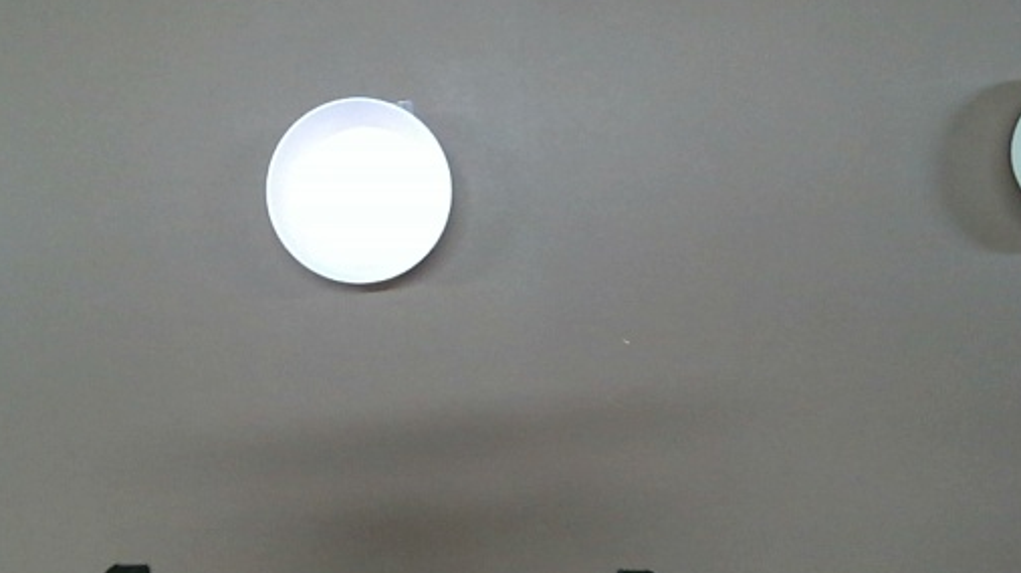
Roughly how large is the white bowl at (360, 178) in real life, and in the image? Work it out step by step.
True size ≈ 12.7 cm
Edge pixels: (359, 97), (359, 283)
Size in pixels = 283 - 97 = 186 px
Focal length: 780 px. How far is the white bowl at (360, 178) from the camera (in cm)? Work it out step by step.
Distance = focal length * true size / size in pixels = 780 * 12.7 / 186 = 53.3 cm
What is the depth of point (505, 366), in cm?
55.4
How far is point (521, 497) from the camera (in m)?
0.560
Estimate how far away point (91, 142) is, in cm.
54.9
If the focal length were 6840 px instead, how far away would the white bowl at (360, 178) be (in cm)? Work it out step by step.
Distance = focal length * true size / size in pixels = 6840 * 12.7 / 186 = 467.0 cm
